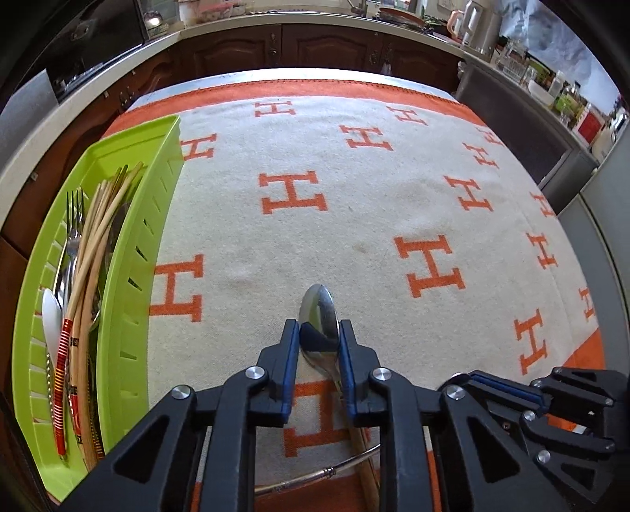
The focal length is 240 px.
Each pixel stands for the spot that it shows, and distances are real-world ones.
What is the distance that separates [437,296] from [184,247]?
0.174 meters

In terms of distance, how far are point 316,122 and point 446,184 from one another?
15.1 cm

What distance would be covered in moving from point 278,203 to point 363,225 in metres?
0.064

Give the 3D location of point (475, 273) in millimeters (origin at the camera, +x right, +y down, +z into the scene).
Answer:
(124, 5, 156)

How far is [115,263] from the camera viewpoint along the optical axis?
0.296 feet

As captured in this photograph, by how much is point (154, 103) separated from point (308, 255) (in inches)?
15.34

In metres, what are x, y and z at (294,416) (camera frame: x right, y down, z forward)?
(-0.010, 0.078, 0.109)

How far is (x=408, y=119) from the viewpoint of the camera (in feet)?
0.848

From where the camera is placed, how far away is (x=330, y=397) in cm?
11.5

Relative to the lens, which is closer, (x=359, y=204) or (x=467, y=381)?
(x=467, y=381)

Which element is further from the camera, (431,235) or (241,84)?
(241,84)

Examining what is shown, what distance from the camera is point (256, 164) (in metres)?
0.191

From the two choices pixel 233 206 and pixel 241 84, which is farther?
pixel 241 84

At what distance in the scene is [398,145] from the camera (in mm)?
223

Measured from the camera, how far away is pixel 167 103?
0.857ft

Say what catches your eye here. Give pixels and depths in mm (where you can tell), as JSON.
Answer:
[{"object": "green tray", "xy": [130, 275], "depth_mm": 106}, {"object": "wooden handle", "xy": [369, 482]}, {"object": "fork", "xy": [75, 212]}, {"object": "white spoon", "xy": [51, 315]}]

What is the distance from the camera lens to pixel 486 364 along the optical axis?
0.124 metres

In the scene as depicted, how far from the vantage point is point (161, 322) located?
4.92 inches
